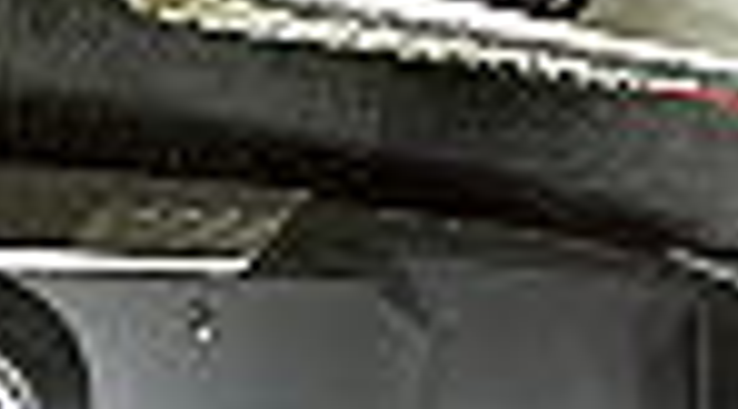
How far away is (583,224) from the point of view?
0.716 meters

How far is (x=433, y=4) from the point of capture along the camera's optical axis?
44.4cm

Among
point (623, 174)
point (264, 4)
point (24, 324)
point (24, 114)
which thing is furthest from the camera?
point (623, 174)

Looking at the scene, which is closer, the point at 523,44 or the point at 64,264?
the point at 64,264

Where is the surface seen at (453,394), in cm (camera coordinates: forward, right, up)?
(41.1, 3.8, -8.5)

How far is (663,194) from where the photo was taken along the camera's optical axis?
2.442 feet

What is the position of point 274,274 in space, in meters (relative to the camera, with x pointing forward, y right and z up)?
(0.338, -0.036, -0.026)

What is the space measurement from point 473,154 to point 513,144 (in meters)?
0.035

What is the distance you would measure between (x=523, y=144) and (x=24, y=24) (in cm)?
36.7

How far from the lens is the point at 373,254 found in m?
0.394

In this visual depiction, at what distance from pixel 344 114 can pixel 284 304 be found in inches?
11.95

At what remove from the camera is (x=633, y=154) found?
72.6 centimetres

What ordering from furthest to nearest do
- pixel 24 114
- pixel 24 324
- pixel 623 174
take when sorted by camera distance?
pixel 623 174 → pixel 24 114 → pixel 24 324

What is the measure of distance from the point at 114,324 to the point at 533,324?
0.678 feet

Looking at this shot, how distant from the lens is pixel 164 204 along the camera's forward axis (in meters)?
0.388

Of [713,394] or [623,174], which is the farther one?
[623,174]

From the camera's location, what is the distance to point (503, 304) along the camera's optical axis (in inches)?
16.79

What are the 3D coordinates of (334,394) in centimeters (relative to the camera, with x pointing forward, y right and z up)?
(34.4, -1.4, -7.2)

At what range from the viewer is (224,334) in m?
0.327

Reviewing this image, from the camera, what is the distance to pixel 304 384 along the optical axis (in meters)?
0.339

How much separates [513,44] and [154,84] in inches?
9.05

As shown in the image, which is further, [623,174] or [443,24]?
[623,174]

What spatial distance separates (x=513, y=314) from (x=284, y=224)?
0.385ft
